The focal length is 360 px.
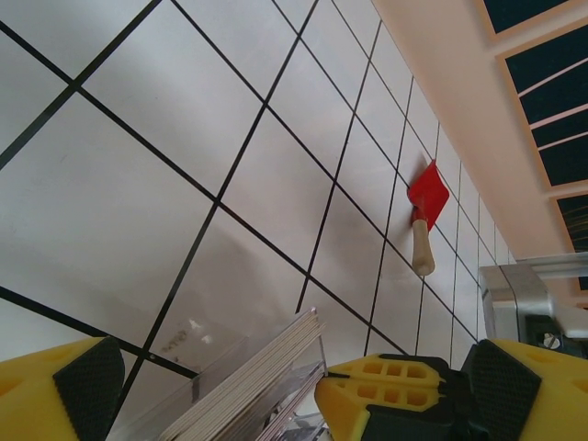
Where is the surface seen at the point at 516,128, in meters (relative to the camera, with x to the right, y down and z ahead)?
(0.385, -0.162, 0.618)

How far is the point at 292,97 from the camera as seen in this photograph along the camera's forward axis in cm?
31.7

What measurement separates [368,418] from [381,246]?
234mm

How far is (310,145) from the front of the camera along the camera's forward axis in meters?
0.32

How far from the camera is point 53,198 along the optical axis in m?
0.17

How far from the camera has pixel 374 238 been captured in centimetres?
38.0

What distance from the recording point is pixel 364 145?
1.306 feet

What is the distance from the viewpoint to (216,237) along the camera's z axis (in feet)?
0.76

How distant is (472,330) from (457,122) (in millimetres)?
349

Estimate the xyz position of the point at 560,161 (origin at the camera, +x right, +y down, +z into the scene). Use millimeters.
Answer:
(487, -111, 652)

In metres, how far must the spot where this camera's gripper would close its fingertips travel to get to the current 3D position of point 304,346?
0.08

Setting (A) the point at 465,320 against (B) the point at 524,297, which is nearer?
(B) the point at 524,297

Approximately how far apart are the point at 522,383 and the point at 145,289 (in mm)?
172

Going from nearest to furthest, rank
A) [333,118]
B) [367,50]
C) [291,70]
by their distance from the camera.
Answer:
[291,70] < [333,118] < [367,50]

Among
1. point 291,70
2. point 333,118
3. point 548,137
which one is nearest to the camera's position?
point 291,70

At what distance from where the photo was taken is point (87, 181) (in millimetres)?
180

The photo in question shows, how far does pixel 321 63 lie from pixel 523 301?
0.29 metres

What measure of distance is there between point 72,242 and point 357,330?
0.25m

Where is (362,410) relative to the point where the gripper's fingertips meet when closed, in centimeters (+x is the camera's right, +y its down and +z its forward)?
(3.2, 5.6, 8.0)

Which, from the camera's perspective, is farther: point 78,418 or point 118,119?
point 118,119

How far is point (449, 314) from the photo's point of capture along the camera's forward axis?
1.638 feet

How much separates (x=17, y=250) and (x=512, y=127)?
2.298ft

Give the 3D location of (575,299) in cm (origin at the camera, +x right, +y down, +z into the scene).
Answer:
(65.4, 17.6, 83.0)

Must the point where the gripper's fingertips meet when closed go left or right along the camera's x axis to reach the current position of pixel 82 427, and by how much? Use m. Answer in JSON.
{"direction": "left", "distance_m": 0.046}

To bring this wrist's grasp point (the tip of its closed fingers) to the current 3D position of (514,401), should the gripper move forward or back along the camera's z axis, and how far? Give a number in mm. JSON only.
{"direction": "back", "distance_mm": 18}

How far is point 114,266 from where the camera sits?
183mm
